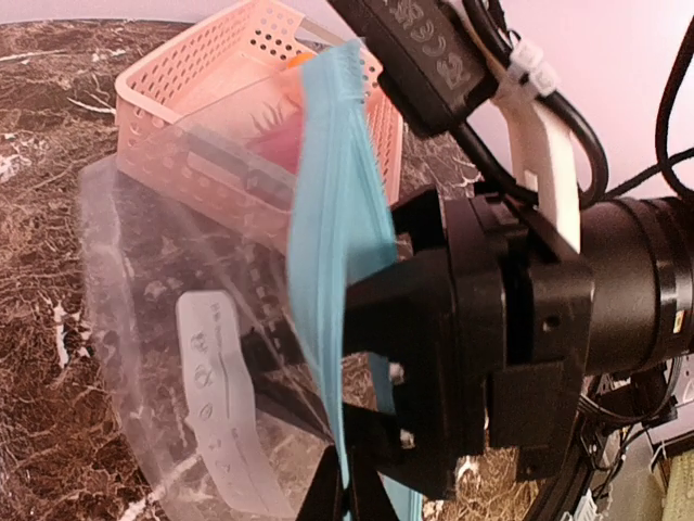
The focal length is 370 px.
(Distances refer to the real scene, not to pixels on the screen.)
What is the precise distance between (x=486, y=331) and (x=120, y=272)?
220 mm

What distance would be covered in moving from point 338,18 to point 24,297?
25.04 inches

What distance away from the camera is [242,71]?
39.1 cm

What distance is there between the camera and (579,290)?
0.207 ft

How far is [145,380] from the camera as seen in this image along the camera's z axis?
0.623ft

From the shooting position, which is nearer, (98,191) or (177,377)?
(177,377)

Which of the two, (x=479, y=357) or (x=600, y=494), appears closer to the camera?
(x=479, y=357)

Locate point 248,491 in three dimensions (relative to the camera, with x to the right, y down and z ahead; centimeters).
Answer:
(-5.3, 13.5, 18.7)

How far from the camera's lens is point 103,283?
0.203 m

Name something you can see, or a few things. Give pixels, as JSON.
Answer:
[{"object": "blue zipper", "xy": [331, 216]}]

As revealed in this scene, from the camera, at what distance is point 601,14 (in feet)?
1.497

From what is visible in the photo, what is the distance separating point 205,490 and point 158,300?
0.120 meters

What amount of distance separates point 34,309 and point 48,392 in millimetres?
51

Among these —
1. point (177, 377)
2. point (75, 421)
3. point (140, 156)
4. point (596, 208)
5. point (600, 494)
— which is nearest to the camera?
point (596, 208)

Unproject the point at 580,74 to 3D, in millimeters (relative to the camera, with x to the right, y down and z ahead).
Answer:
(450, -346, 527)

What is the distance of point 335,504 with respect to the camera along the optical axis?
0.210ft

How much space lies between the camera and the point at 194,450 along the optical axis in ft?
0.606

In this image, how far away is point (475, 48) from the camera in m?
0.075
